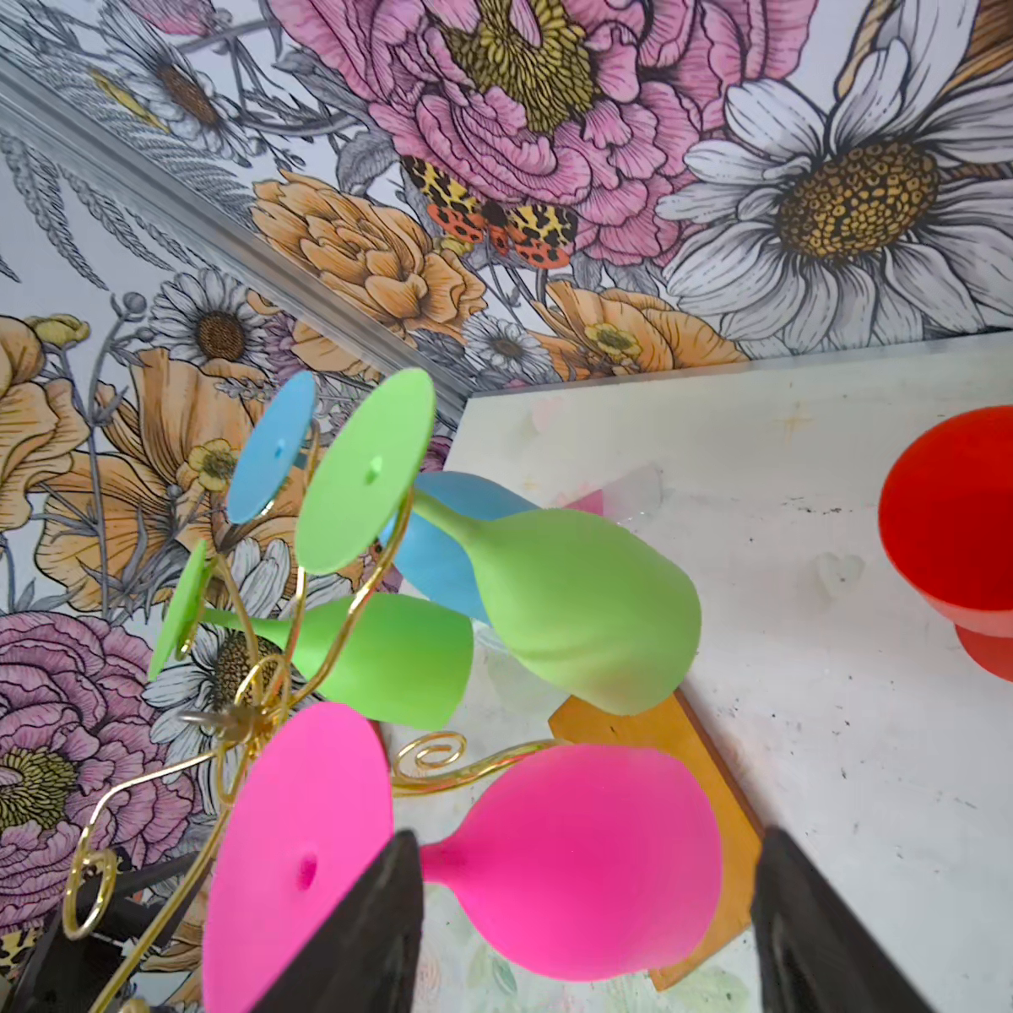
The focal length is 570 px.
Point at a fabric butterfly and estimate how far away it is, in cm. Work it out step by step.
Position in the image: (532, 230)
Endpoints: (423, 194), (571, 245)
Size in the image = √((571 − 423)² + (245 − 194)²) = 157 px
Physical size ≈ 13.8 cm
Depth = focal length × physical size ÷ size in the image = 570 × 13.8 ÷ 157 = 50.1 cm
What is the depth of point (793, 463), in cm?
47.1
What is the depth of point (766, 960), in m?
0.09
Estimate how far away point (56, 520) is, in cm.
58.4
